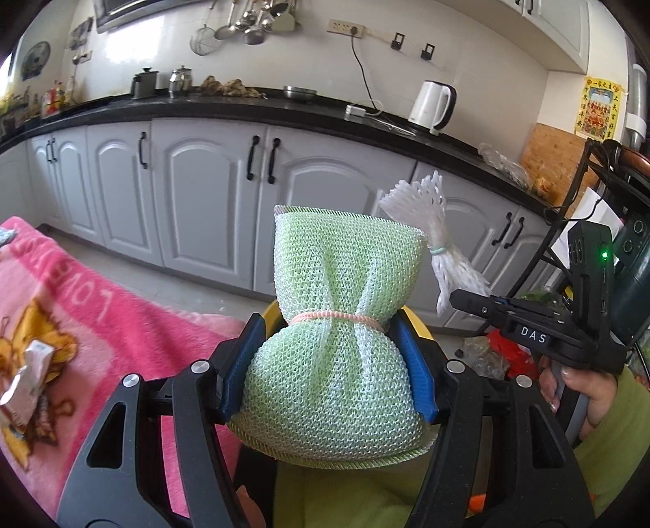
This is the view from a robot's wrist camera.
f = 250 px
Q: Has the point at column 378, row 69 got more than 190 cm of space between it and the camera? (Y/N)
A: N
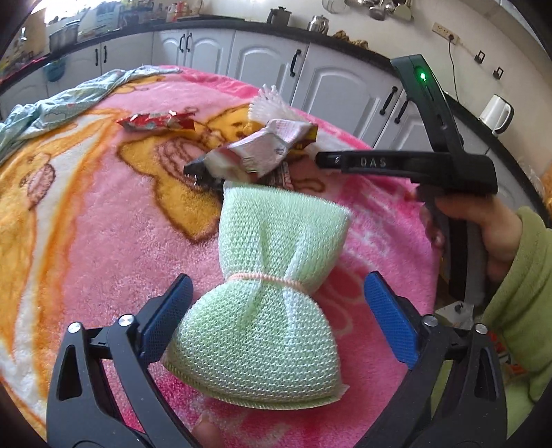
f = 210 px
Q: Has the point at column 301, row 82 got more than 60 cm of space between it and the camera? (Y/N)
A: Y
